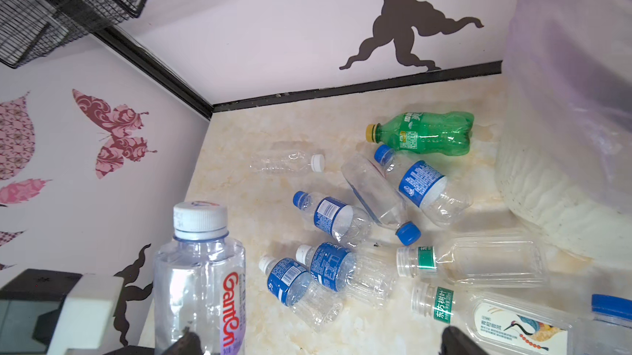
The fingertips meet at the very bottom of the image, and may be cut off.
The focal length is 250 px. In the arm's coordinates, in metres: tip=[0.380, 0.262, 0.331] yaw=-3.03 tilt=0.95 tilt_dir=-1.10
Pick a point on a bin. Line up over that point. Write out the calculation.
Bin: at (542, 205)
Going straight down, the gripper lands at: (415, 319)
Offset right in the image ≈ 0.151 m
Offset up in the image ≈ 0.102 m
Image right, in the arm's axes = (cos(yaw), sin(yaw)) = (cos(-3.03), sin(-3.03)) = (-0.994, -0.111)
Image up, in the arm's axes = (-sin(yaw), cos(yaw)) = (0.111, -0.994)
Move = offset right · image right + offset up · image up = 0.151 · (-0.994, -0.111) + 0.102 · (0.111, -0.994) = (-0.139, -0.118) m
Target = tip + move = (0.380, 0.262) + (-0.139, -0.118) = (0.241, 0.144) m
Distance to move = √((-0.139)² + (-0.118)²) = 0.182 m
Already lined up (within 0.02 m)? 0.182 ≥ 0.02, so no
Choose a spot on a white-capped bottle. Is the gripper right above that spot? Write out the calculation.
White-capped bottle: at (200, 297)
Going straight down, the gripper lands at: (415, 319)
Offset right in the image ≈ -0.089 m
Offset up in the image ≈ 0.018 m
Image right, in the arm's axes = (cos(yaw), sin(yaw)) = (cos(-3.03), sin(-3.03)) = (-0.994, -0.111)
Image up, in the arm's axes = (-sin(yaw), cos(yaw)) = (0.111, -0.994)
Move = offset right · image right + offset up · image up = -0.089 · (-0.994, -0.111) + 0.018 · (0.111, -0.994) = (0.090, -0.008) m
Target = tip + move = (0.380, 0.262) + (0.090, -0.008) = (0.470, 0.254) m
Distance to move = √(0.090² + (-0.008)²) = 0.090 m
Lined up (within 0.02 m)? 0.090 ≥ 0.02, so no
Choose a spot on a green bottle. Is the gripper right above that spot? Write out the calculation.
Green bottle: at (428, 133)
Going straight down, the gripper lands at: (415, 319)
Offset right in the image ≈ 0.062 m
Offset up in the image ≈ 0.240 m
Image right, in the arm's axes = (cos(yaw), sin(yaw)) = (cos(-3.03), sin(-3.03)) = (-0.994, -0.111)
Image up, in the arm's axes = (-sin(yaw), cos(yaw)) = (0.111, -0.994)
Move = offset right · image right + offset up · image up = 0.062 · (-0.994, -0.111) + 0.240 · (0.111, -0.994) = (-0.035, -0.245) m
Target = tip + move = (0.380, 0.262) + (-0.035, -0.245) = (0.345, 0.017) m
Distance to move = √((-0.035)² + (-0.245)²) = 0.247 m
Lined up (within 0.02 m)? 0.247 ≥ 0.02, so no
